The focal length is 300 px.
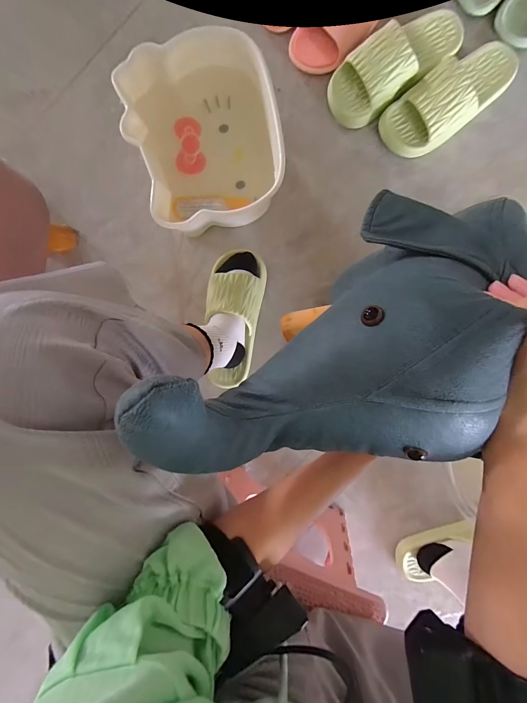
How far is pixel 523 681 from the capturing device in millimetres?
172

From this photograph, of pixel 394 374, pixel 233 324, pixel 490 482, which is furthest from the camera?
pixel 233 324

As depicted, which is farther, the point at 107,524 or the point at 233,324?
the point at 233,324

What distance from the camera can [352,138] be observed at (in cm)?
54.6

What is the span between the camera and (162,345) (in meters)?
0.262

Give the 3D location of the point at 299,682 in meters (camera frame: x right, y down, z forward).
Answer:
(0.031, 0.291, 0.266)

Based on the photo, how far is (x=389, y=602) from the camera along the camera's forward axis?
23.69 inches

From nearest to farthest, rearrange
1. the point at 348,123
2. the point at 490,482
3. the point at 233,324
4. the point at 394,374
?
the point at 394,374, the point at 490,482, the point at 233,324, the point at 348,123

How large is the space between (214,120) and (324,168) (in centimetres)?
21.2

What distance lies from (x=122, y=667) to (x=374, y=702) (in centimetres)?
27.3

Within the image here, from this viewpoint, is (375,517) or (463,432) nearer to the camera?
(463,432)

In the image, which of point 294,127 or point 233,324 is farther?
point 294,127

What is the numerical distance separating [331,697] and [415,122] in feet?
2.557

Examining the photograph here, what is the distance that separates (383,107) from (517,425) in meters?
0.578

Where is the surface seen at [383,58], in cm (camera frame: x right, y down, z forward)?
(19.0, -46.4, 47.7)

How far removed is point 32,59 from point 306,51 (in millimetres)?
504

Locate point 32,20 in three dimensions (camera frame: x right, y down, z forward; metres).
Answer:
(-0.429, -0.613, 0.558)

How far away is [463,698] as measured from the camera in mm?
183

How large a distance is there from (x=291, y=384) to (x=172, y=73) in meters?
0.566

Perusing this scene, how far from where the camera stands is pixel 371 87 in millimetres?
496

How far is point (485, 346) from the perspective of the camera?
0.157m

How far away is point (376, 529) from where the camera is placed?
61.2 cm

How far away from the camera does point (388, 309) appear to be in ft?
0.593
